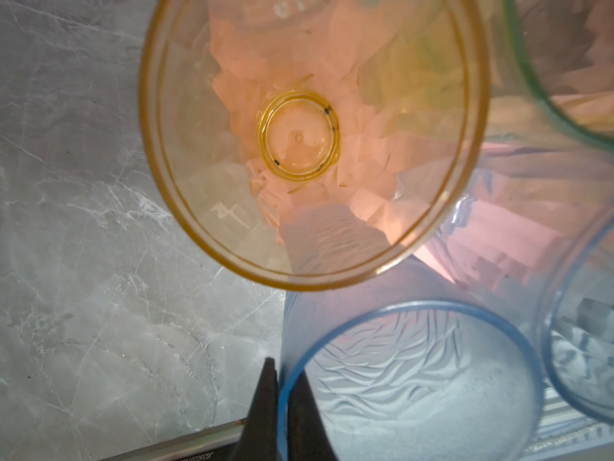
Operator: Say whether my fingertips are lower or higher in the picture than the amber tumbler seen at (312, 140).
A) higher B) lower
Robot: B) lower
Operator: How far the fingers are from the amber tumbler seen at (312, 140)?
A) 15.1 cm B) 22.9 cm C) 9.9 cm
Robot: A) 15.1 cm
